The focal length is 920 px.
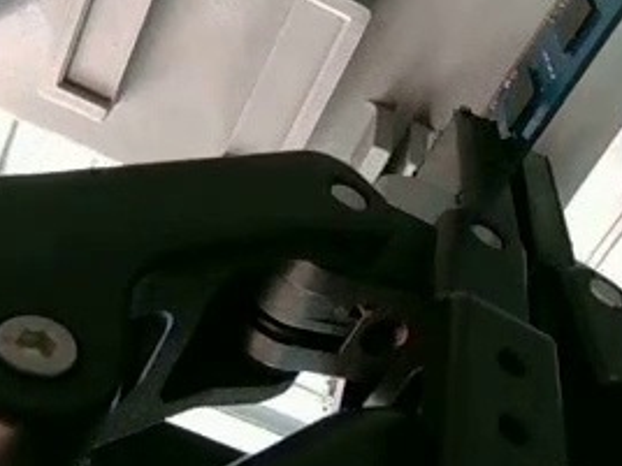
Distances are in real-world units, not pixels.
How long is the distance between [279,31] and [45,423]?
0.163 metres

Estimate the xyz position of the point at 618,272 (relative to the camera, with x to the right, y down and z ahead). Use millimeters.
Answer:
(91, 12, 264)

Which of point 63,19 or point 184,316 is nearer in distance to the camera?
point 184,316

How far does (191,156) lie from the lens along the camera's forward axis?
255mm

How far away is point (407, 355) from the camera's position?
0.111 meters

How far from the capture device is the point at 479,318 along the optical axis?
98mm

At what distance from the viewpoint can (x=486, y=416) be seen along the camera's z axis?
0.276 feet

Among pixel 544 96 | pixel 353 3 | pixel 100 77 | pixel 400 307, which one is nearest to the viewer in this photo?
pixel 400 307

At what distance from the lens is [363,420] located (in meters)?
0.088

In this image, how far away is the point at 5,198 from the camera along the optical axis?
0.093m

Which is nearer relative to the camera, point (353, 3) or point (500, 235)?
point (500, 235)

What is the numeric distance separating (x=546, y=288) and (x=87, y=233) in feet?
0.213

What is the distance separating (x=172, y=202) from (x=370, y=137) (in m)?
0.135

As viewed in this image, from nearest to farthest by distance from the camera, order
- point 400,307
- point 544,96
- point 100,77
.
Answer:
point 400,307 < point 544,96 < point 100,77

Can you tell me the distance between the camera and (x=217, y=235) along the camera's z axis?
0.102 m

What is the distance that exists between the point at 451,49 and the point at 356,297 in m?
0.132

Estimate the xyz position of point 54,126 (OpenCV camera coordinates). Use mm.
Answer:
(-68, -28, 256)

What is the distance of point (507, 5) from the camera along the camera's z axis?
0.222 meters

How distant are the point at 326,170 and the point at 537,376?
0.042 metres

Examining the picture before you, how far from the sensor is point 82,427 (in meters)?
0.077

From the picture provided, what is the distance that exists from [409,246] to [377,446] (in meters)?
0.040

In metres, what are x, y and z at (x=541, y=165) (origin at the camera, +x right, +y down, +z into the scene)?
(0.040, -0.012, 0.158)
